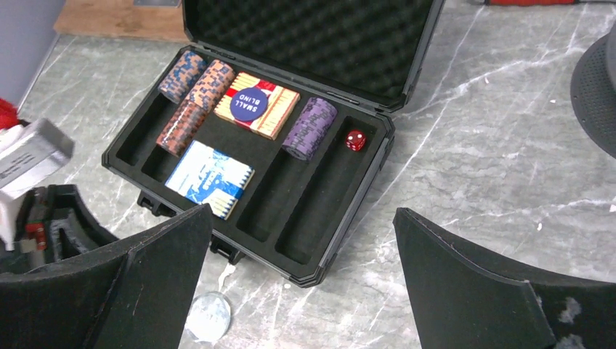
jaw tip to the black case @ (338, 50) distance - 28.3 centimeters
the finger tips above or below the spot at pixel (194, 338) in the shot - above
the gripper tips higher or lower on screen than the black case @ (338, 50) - lower
